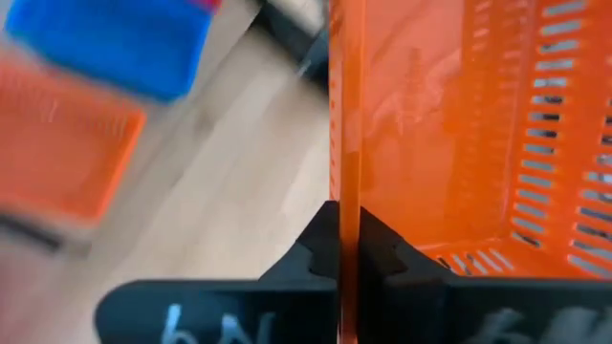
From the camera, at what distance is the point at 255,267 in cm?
41.6

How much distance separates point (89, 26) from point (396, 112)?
0.36 meters

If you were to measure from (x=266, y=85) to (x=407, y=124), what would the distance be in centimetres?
37.3

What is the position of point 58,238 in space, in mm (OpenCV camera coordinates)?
(-243, 66, 302)

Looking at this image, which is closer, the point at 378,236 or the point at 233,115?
the point at 378,236

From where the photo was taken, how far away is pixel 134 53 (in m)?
0.36

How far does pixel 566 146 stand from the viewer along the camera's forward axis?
17.5 centimetres

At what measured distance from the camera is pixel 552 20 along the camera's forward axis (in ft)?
0.58

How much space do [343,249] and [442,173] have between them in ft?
0.43

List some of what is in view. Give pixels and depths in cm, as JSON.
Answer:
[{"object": "orange basket", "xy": [449, 124], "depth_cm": 18.4}]

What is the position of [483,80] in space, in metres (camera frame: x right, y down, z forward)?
(0.107, -0.054, 0.184)

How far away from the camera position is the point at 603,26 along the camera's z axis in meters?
0.16

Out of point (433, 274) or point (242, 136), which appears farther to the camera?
point (242, 136)

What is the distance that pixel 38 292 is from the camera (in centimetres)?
29.8

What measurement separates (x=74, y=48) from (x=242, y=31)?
22.0cm

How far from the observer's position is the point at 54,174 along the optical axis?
0.984 ft

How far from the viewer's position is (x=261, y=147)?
1.551 ft

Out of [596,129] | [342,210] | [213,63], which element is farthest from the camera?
[213,63]
